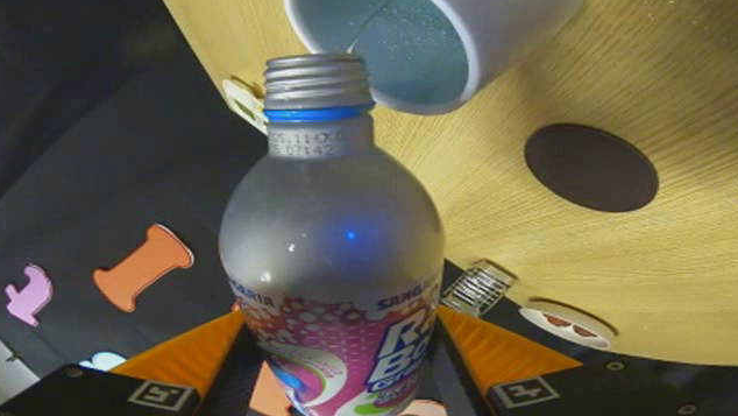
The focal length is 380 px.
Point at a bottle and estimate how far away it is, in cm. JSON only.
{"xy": [330, 230], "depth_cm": 8.6}
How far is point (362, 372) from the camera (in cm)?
10.1
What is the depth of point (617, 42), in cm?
10.2
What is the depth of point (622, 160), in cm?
14.4
